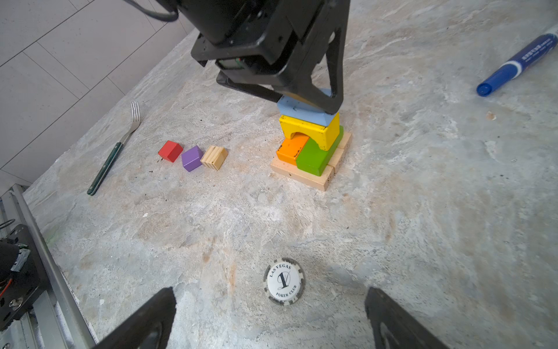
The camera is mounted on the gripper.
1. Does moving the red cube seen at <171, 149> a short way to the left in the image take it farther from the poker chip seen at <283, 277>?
Yes
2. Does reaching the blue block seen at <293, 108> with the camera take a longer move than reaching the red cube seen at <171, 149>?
No
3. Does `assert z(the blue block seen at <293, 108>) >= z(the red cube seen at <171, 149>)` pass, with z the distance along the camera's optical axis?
No
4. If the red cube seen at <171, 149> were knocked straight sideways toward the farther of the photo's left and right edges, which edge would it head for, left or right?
Right
